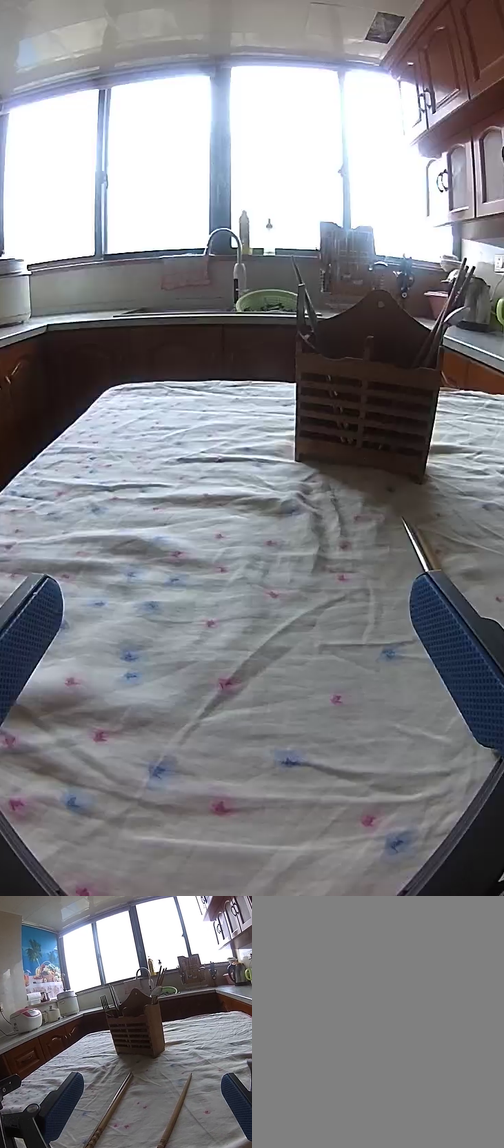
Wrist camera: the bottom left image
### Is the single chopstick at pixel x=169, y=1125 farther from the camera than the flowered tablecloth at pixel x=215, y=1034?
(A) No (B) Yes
(A) No

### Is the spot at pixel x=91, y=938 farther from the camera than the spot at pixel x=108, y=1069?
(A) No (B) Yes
(B) Yes

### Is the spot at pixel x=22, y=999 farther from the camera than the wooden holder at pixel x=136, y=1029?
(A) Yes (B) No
(A) Yes

